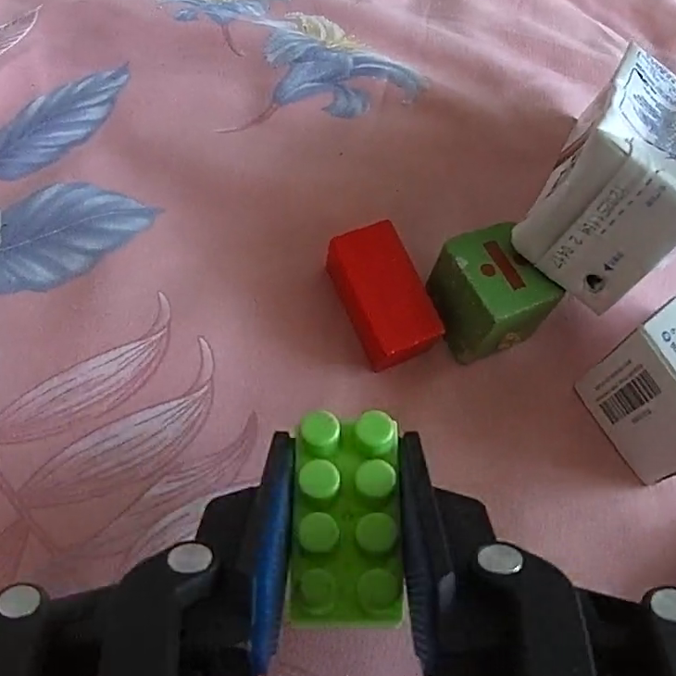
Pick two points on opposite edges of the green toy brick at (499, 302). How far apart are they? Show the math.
True size ~ 3.6 cm
Endpoints: (472, 231), (515, 343)
Size in the image = sqrt((515 - 472)**2 + (343 - 231)**2) = 120 px
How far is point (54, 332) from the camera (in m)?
0.153
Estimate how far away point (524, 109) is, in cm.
22.6
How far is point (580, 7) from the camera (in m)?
0.291
